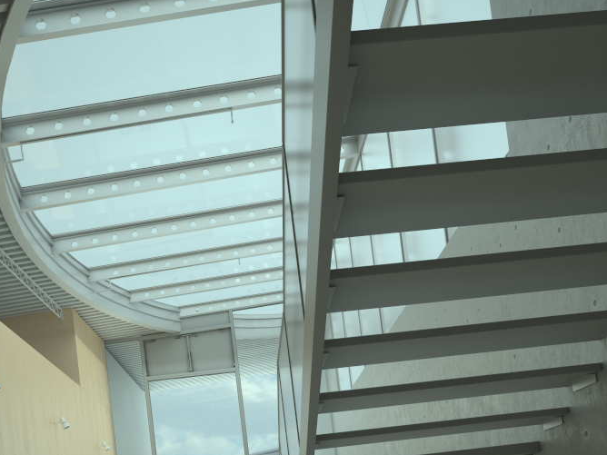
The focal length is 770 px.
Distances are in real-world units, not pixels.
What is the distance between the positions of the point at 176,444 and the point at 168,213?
19.9ft

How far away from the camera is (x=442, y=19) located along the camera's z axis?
7030 millimetres

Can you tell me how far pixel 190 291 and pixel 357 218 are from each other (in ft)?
42.2

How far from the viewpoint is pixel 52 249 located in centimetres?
1217

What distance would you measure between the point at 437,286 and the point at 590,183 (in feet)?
2.35

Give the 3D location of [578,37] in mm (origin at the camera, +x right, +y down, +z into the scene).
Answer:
(760, -491, 2443)

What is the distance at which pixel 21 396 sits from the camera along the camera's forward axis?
32.0 ft

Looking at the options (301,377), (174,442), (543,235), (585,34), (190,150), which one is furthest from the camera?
(174,442)

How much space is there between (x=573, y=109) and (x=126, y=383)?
49.0 feet

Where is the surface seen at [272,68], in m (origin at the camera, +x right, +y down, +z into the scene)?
(-0.34, -1.58, 9.21)

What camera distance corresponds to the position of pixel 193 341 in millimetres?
17012

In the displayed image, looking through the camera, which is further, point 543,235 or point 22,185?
point 22,185

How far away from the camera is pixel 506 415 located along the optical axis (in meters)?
4.42

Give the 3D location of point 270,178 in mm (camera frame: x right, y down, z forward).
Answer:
(-472, -638, 11825)

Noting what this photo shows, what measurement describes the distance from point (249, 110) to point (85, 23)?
2688 mm

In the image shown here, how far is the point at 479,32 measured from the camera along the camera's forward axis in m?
2.37

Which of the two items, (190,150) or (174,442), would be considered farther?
(174,442)

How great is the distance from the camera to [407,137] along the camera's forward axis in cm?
841

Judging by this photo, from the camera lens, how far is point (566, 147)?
15.0 feet

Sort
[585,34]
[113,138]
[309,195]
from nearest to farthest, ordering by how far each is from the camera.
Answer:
1. [585,34]
2. [309,195]
3. [113,138]

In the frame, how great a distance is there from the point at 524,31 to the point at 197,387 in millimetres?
14996

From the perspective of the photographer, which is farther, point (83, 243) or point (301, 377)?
point (83, 243)

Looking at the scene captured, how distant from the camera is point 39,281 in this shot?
1253cm
